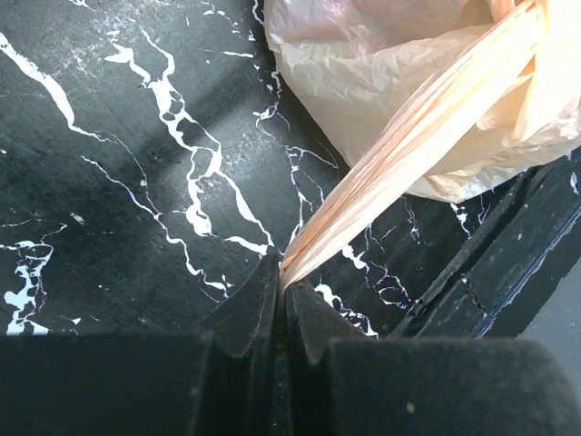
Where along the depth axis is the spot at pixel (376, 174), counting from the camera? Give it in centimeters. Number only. 12.2
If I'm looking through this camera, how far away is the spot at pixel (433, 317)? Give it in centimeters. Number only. 34.6
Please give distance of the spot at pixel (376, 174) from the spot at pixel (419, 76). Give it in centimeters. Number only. 9.4
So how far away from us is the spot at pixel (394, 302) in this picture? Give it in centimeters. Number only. 31.8
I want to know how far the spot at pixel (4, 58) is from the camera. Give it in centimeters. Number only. 17.4
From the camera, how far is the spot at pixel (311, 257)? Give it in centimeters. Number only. 11.9
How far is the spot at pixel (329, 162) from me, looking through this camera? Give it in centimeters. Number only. 26.2
